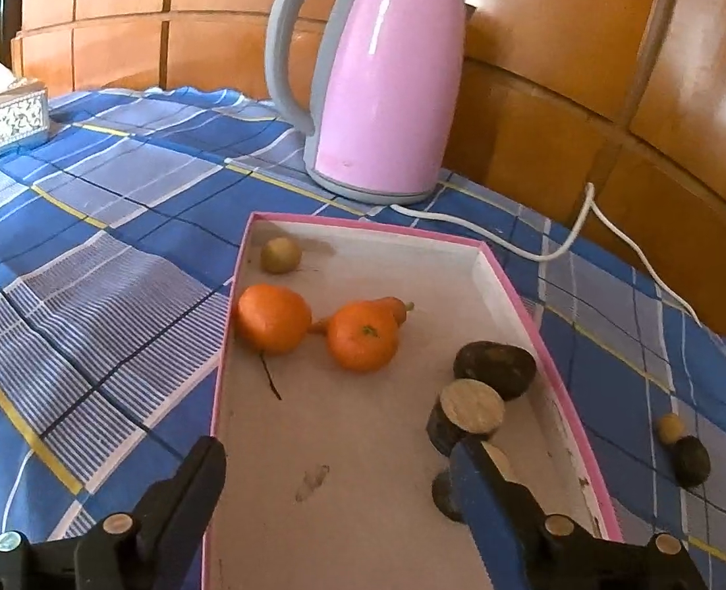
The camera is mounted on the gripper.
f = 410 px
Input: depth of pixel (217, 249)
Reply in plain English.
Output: Pixel (217, 249) sits about 11.3 inches away.
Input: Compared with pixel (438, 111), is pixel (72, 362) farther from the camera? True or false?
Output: false
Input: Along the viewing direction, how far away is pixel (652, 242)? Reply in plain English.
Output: 17.5 inches or so.
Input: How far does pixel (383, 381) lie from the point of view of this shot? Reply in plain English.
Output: Looks like 8.8 inches.
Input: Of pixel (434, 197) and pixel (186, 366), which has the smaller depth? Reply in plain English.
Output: Pixel (186, 366) is closest.
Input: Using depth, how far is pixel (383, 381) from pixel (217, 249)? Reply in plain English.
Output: Close to 6.3 inches.
